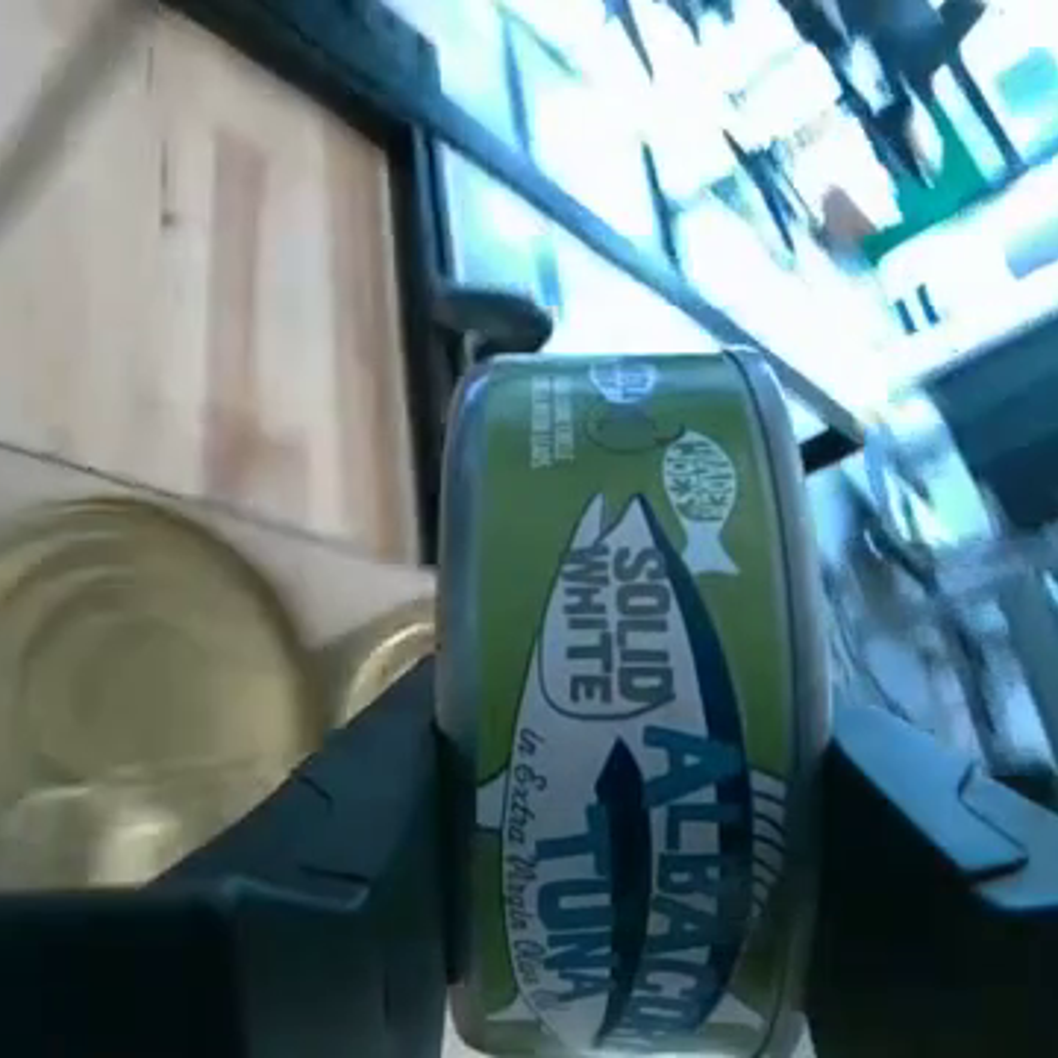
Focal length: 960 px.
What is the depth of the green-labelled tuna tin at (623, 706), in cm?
8.2
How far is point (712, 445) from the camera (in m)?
0.09
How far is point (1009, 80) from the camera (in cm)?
330.0
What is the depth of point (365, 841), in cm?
6.4
